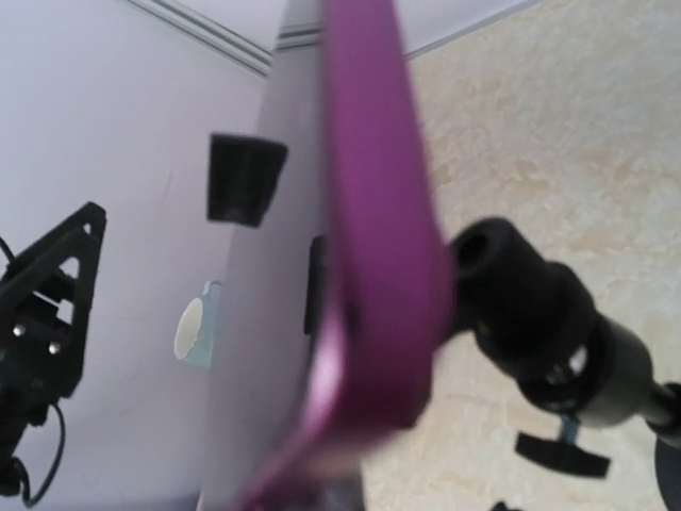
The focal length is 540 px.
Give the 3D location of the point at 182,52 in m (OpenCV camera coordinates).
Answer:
(-0.238, -0.316, 0.798)

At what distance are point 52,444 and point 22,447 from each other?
1.60 inches

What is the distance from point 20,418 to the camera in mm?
308

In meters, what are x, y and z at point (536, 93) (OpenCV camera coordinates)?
(0.187, -0.151, 0.475)

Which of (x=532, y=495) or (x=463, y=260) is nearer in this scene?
(x=463, y=260)

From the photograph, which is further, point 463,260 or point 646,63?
point 646,63

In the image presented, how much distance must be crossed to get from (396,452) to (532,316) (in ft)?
1.268

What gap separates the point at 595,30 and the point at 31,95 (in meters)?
0.692

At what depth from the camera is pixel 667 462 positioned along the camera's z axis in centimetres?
26.2

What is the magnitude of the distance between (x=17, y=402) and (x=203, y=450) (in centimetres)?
53.6

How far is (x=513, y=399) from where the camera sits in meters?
0.383

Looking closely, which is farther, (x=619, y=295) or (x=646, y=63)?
(x=646, y=63)

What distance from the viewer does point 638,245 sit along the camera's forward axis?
341 millimetres

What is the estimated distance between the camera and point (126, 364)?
2.409ft

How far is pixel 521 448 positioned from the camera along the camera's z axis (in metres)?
0.127

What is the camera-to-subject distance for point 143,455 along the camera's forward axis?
0.740 meters

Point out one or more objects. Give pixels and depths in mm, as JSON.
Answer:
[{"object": "stand", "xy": [511, 309], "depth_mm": 106}]

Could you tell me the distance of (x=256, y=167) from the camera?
11.7cm
